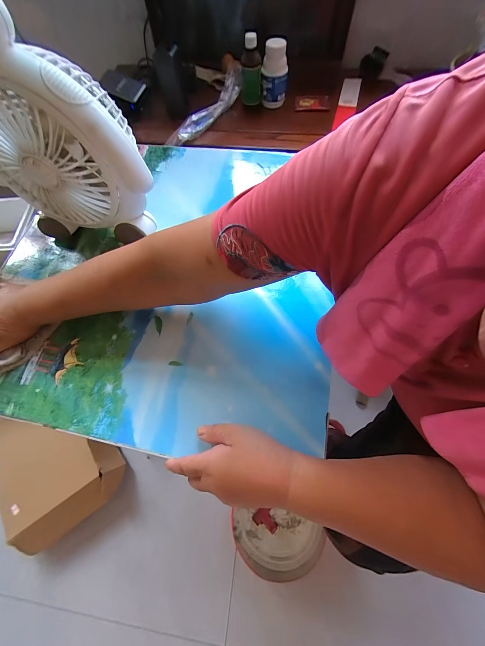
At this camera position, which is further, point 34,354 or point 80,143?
point 34,354

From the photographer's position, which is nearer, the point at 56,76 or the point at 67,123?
the point at 56,76

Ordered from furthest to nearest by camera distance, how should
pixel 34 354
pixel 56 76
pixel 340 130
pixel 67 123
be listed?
pixel 34 354
pixel 67 123
pixel 56 76
pixel 340 130

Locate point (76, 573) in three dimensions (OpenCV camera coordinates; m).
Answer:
(-0.415, 0.627, 0.612)

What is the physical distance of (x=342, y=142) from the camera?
0.173 meters

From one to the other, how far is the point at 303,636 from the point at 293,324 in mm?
810

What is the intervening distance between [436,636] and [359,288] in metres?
0.981

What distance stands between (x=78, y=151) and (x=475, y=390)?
0.532 metres

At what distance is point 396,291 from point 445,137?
0.092 metres

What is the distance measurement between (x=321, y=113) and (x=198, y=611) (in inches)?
52.55

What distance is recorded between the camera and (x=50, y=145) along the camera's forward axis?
0.331 meters

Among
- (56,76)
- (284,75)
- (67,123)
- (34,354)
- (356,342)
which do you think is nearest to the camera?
(356,342)

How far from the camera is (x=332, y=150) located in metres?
0.175

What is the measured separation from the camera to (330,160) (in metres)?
0.175

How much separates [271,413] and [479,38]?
947 millimetres

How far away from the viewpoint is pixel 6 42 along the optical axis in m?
0.256

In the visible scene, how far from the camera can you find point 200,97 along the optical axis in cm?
76.2

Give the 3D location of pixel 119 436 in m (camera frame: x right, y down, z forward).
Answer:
(-0.166, 0.153, 0.330)

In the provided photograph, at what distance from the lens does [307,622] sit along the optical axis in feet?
2.054

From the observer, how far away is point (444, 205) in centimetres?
14.2

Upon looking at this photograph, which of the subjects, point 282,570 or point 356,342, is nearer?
point 356,342

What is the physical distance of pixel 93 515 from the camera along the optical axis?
64.6 cm

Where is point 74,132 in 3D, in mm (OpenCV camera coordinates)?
(-215, -245, 315)
